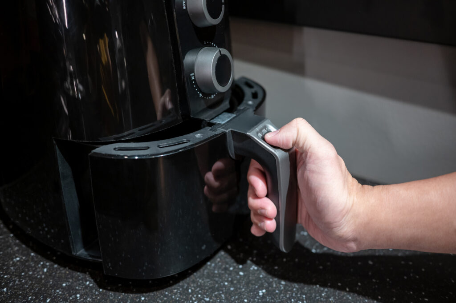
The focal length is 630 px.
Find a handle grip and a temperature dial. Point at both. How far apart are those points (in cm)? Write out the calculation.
Handle grip: at (274, 177), depth ≈ 61.0 cm
Temperature dial: at (213, 70), depth ≈ 60.3 cm
Gap in the image plane ≈ 11.8 cm
Depth gap = 61.0 - 60.3 = 0.7 cm
Total distance = sqrt(gap in the image plane^2 + depth gap^2) = sqrt(11.8^2 + 0.7^2) = 11.8 cm
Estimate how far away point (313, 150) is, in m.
0.608
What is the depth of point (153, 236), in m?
0.599
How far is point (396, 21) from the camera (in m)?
0.706
